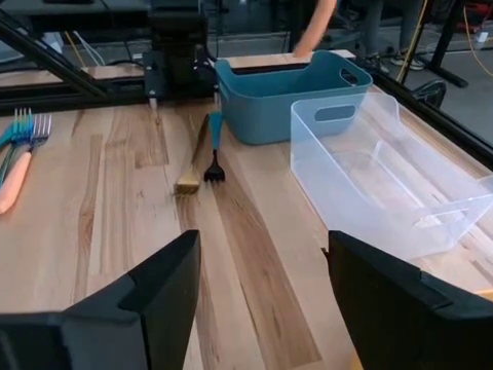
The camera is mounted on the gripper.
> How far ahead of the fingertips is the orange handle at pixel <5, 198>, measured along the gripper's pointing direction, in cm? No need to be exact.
23
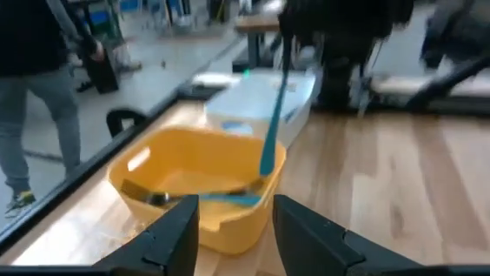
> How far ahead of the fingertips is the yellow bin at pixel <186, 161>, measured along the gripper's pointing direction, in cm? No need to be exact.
32
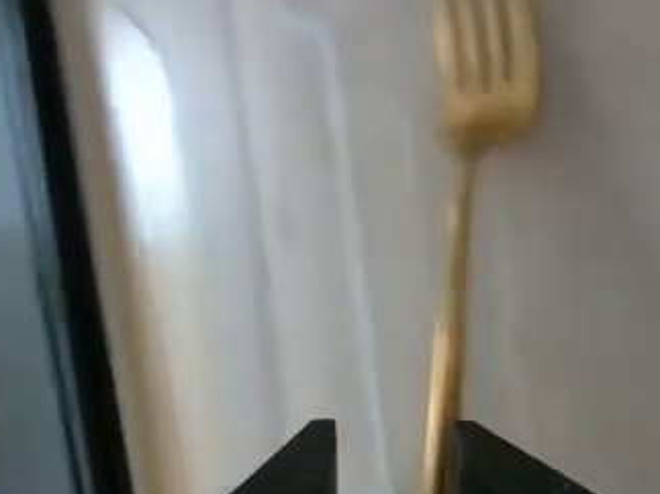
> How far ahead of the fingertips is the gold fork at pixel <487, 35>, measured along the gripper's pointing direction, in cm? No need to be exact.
9
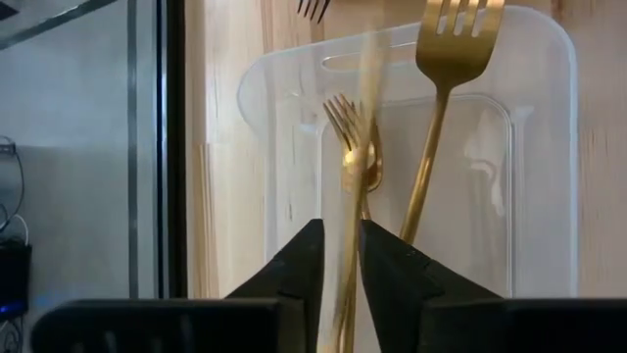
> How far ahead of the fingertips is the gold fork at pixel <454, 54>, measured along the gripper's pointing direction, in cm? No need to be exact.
3
